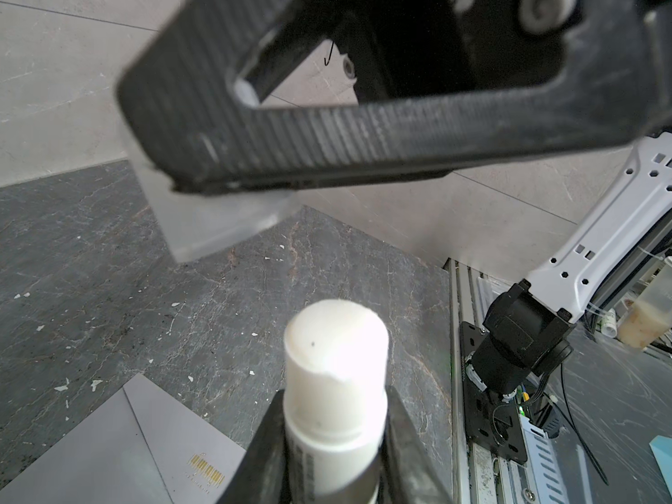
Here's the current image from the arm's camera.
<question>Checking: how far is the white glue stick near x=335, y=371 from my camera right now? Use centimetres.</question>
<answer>5.9 cm from the camera.</answer>
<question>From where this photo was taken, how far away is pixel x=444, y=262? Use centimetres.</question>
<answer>72.5 cm from the camera.</answer>
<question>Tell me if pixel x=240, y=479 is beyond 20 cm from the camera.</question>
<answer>Nope.</answer>
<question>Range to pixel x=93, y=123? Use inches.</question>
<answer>It's 22.1 in away.</answer>
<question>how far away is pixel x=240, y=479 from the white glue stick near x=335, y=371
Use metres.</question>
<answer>Close to 0.034 m.</answer>
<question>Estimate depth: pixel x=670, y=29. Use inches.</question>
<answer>It's about 1.9 in away.</answer>
